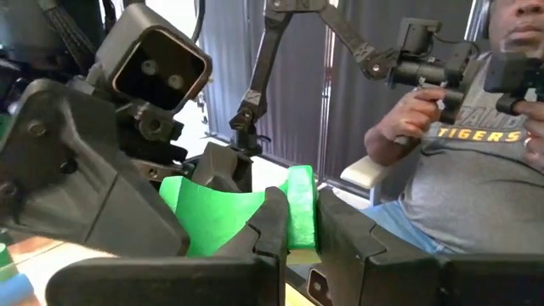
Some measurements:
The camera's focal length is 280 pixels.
Depth estimate for the spot at <131, 246>, please. Answer: It's roughly 91mm from the lens.
Estimate the distance that separates the spot at <417, 245> and the spot at <377, 246>. Answer: It comes to 678mm.
How far apart, point to point, are the spot at <131, 246> and the spot at <287, 57>? Answer: It comes to 2186mm.
